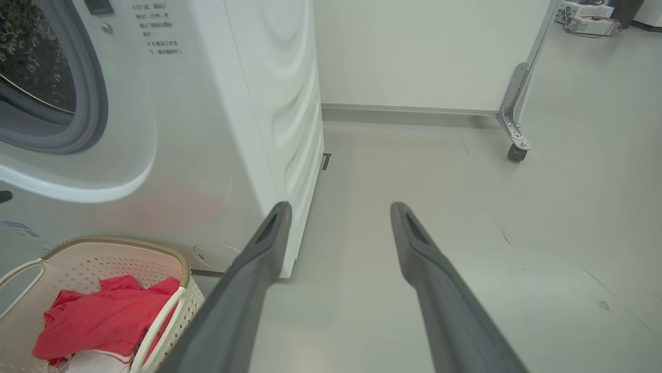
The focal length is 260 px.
Please tell me the depth of the spot at pixel x=89, y=56 as seen from the camera.
a. 6.9 centimetres b. 12.9 centimetres c. 3.7 centimetres d. 24.2 centimetres
d
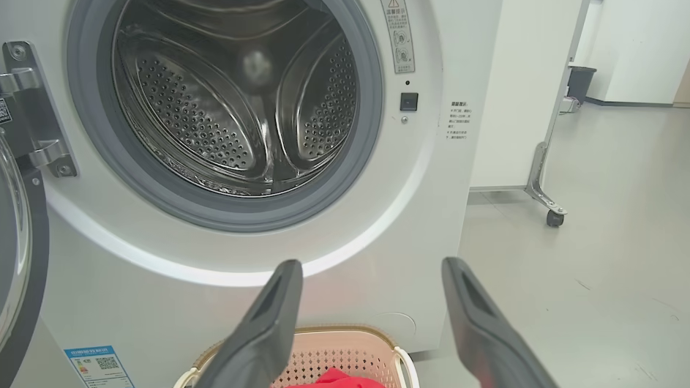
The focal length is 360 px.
Please tell me the depth of the spot at pixel x=615, y=36 as seen from the camera.
a. 926.2 centimetres b. 405.5 centimetres c. 268.3 centimetres d. 612.8 centimetres
c
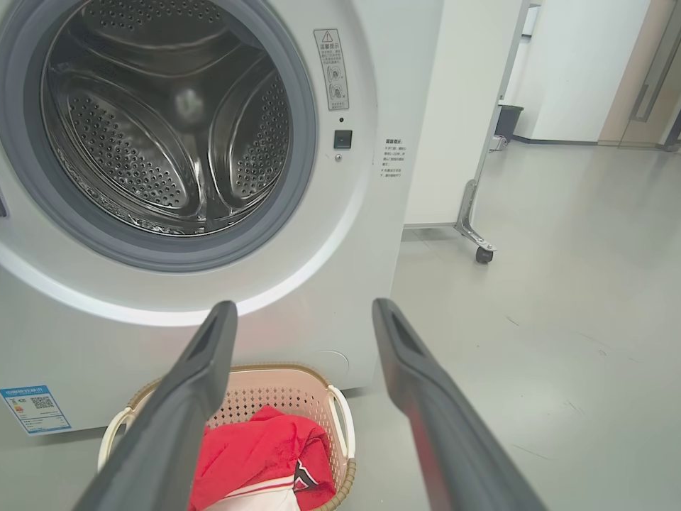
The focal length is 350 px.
Please tell me the depth of the spot at pixel x=142, y=257 as seen from the camera.
a. 42.4 centimetres b. 99.0 centimetres c. 64.8 centimetres d. 27.8 centimetres
a
